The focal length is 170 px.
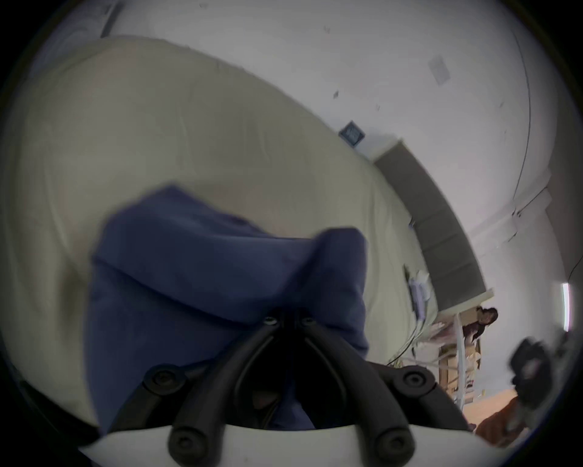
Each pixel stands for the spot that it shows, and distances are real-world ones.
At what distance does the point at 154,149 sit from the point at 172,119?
0.076 meters

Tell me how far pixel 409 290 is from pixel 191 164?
616mm

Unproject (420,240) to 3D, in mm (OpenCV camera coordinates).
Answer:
(676, 32, 748)

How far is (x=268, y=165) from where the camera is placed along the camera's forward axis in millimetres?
260

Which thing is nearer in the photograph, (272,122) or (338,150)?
(272,122)

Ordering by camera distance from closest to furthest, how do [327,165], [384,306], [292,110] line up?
[384,306]
[327,165]
[292,110]

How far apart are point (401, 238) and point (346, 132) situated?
880mm

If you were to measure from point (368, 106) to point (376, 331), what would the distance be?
4.135ft

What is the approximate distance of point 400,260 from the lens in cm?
50.0

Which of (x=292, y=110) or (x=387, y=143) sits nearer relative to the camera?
(x=292, y=110)

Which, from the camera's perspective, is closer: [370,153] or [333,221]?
[333,221]

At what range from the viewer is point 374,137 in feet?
3.581

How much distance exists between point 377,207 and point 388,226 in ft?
0.263

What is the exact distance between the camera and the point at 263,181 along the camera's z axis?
0.232 metres

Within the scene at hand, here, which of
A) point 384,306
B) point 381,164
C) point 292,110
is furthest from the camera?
point 381,164

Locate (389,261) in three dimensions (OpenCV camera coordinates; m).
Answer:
(0.266, 0.075, 0.421)

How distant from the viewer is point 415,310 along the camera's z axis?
16.47 inches

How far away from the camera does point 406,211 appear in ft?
2.804

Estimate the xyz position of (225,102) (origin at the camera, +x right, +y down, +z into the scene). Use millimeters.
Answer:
(-139, -279, 278)

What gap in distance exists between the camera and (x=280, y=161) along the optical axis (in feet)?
0.950

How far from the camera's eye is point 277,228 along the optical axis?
0.691 feet

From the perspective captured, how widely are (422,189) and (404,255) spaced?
0.543 meters

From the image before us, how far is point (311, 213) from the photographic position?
272 mm
